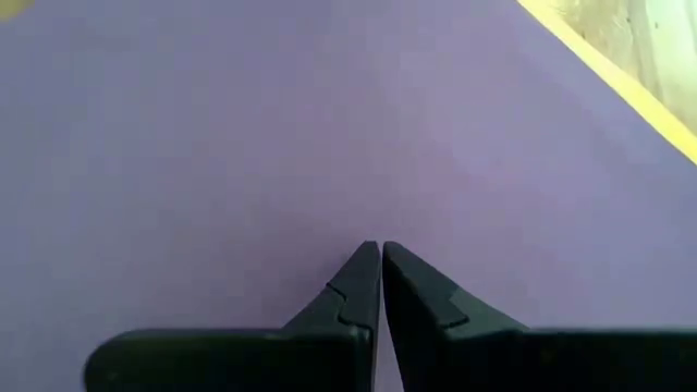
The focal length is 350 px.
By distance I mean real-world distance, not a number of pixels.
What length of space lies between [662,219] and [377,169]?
12.4 centimetres

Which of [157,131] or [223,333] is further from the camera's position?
[157,131]

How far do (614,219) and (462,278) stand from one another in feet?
0.239

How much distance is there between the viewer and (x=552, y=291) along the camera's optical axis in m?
0.123

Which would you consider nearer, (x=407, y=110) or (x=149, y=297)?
(x=149, y=297)

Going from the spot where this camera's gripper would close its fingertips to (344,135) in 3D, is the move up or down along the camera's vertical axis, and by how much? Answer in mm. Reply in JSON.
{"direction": "up", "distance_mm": 40}

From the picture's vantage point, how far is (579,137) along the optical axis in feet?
0.470

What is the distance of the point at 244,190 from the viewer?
0.341 feet

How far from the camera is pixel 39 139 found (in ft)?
0.317

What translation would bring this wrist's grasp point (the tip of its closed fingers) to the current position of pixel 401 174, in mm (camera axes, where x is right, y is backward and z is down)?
(7, -8, -27)

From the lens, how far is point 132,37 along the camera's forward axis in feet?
0.352

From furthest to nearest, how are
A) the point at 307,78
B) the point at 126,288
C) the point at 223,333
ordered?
the point at 307,78, the point at 126,288, the point at 223,333

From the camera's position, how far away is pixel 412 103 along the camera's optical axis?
126 millimetres

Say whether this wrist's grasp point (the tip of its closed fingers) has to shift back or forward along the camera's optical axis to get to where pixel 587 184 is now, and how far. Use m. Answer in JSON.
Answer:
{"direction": "forward", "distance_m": 0.029}

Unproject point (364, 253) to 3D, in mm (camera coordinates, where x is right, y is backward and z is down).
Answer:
(3, -94, 14)

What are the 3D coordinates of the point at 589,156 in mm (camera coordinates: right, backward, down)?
(97, -142, -17)

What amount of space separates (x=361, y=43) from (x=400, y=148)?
0.138ft

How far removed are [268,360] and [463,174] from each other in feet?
0.345

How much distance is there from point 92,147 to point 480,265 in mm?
123

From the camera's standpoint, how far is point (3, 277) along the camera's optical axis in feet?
0.287

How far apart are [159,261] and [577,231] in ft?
0.465

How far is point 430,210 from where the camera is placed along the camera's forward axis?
11.8cm

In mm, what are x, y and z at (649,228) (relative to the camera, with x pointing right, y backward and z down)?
(120, -140, 12)

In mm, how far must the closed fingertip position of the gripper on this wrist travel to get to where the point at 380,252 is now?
3

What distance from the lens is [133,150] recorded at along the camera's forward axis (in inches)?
3.88

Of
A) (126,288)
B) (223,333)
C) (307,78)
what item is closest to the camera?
(223,333)
